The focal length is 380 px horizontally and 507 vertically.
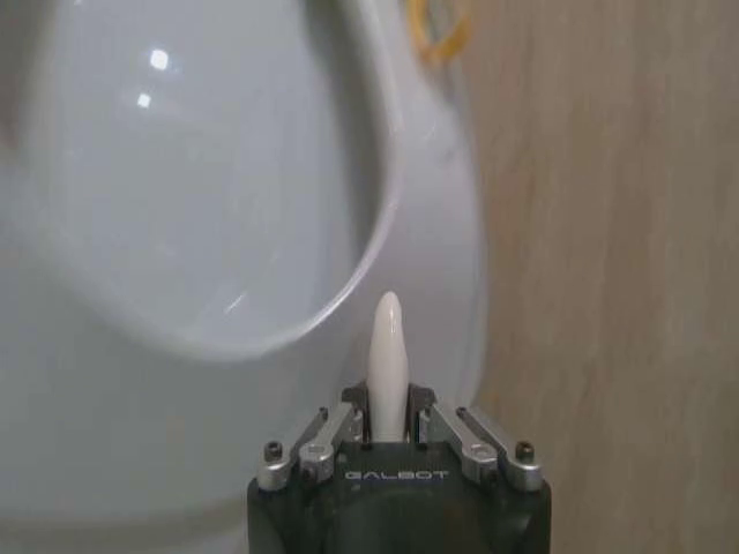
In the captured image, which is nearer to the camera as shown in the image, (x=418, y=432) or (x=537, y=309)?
(x=418, y=432)

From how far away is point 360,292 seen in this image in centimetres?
21.5

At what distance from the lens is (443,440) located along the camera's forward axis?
0.474 feet

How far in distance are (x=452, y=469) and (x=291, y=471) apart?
5.2 centimetres

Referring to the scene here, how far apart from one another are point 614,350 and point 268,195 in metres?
0.458

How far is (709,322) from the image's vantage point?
1.353 feet

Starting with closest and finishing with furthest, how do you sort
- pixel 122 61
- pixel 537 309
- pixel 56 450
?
pixel 56 450
pixel 122 61
pixel 537 309

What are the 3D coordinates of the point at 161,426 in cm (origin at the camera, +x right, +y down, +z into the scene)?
(-9.1, 4.8, 16.5)

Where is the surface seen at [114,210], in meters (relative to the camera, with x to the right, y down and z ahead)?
(-0.136, -0.028, 0.201)

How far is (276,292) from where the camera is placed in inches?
10.11

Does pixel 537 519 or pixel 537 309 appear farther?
pixel 537 309

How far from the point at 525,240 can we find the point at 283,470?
0.545 meters

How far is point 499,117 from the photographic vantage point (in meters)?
0.632

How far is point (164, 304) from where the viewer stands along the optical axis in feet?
0.672

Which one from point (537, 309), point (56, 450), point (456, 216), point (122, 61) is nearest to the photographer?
point (56, 450)

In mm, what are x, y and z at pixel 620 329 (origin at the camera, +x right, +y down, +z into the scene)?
(325, 47, 475)

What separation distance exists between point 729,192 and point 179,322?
21.72 inches

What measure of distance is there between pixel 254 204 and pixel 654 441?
495 millimetres

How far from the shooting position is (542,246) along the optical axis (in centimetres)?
56.0

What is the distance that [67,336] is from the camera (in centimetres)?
13.8

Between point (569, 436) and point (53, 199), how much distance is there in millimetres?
573

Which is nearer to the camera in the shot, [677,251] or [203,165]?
[203,165]

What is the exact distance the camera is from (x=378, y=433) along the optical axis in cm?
17.2
